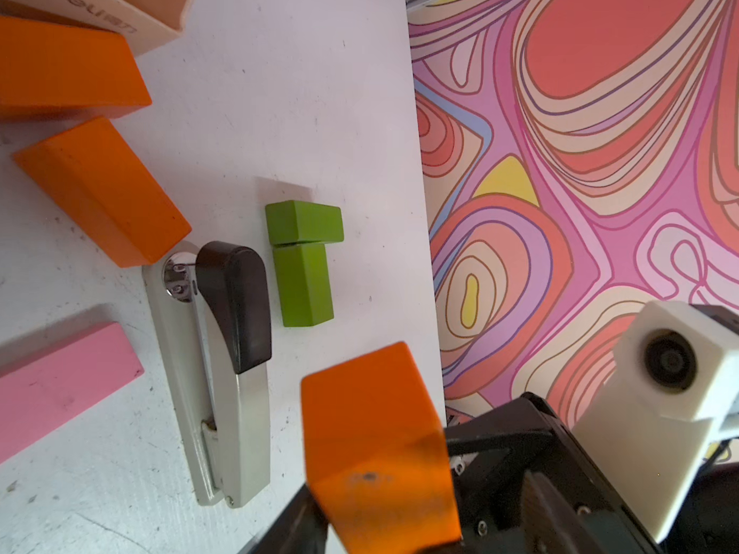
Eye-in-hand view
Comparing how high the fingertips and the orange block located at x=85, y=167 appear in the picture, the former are lower.
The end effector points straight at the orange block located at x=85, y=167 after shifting 14.5 centimetres to the left and 6.4 centimetres up.
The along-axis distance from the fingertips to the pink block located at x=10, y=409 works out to 4.2 centimetres.
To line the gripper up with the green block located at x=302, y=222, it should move 9.3 centimetres to the left and 0.8 centimetres up.
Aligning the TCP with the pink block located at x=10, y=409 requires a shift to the left.
